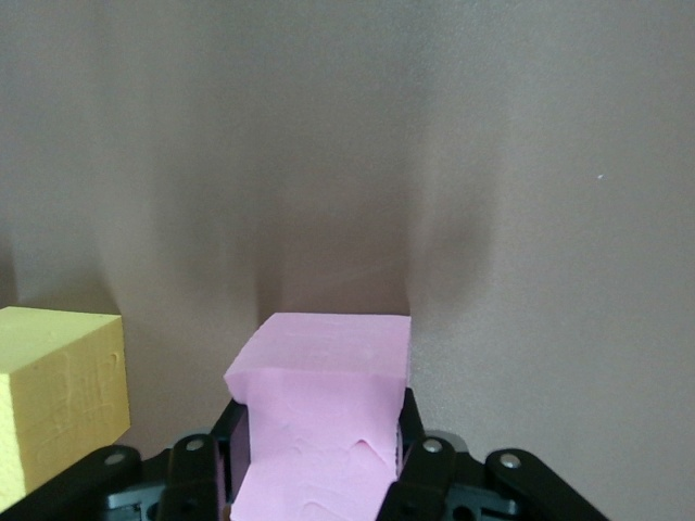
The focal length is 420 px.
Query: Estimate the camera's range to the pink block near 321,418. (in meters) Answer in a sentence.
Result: The camera is separated from the pink block near 321,418 by 0.134 m.
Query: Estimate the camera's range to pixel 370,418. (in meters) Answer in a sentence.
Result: The camera is separated from pixel 370,418 by 0.132 m.
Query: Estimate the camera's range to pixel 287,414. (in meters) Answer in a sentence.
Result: The camera is separated from pixel 287,414 by 0.134 m.
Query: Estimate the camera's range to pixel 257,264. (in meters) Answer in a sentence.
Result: The camera is separated from pixel 257,264 by 0.187 m.
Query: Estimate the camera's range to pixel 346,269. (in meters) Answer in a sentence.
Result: The camera is separated from pixel 346,269 by 0.183 m.
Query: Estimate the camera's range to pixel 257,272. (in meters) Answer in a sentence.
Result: The camera is separated from pixel 257,272 by 0.188 m.
